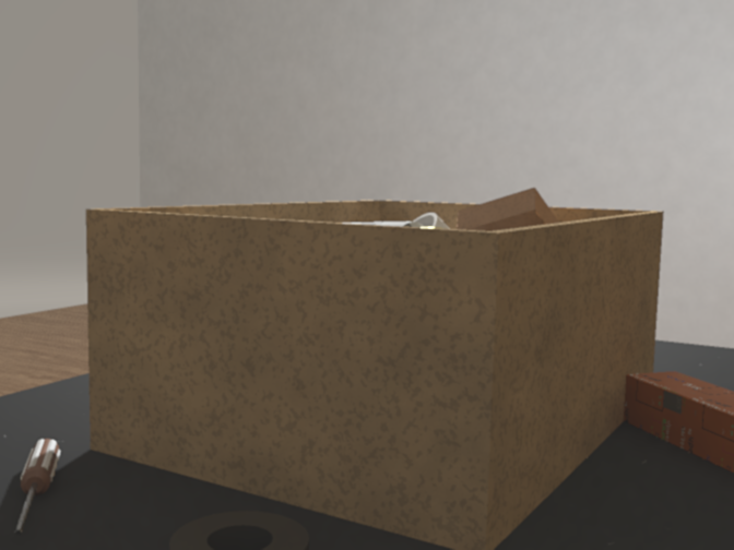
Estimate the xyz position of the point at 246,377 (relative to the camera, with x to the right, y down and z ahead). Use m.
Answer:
(-0.074, 0.062, 0.503)

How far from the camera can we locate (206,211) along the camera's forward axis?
0.657 metres

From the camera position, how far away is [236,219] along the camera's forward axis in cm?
49.5

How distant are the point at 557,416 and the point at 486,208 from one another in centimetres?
25.3

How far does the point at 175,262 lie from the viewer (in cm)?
52.4

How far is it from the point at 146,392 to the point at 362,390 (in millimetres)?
169

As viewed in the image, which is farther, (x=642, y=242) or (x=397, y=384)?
(x=642, y=242)

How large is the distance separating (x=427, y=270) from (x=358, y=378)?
7.6cm

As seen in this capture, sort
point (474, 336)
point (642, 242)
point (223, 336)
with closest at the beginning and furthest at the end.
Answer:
point (474, 336) < point (223, 336) < point (642, 242)

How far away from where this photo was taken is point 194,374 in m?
0.524

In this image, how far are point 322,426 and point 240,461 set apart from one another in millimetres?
69

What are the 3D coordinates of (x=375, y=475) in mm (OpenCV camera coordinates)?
(5, 112, 461)

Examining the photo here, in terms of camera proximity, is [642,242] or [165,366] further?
[642,242]

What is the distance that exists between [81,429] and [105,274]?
14.2cm

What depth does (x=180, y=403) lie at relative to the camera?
1.749 feet

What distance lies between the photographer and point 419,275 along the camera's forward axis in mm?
435

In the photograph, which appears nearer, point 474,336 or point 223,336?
point 474,336

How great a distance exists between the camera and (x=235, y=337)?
50.4 cm

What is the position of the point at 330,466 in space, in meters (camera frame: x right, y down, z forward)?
(-0.021, 0.111, 0.477)

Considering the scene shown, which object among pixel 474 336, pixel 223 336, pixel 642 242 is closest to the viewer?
pixel 474 336

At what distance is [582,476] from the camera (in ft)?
1.813

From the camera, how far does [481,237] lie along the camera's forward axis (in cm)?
41.5

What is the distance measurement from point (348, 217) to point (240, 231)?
35.3cm
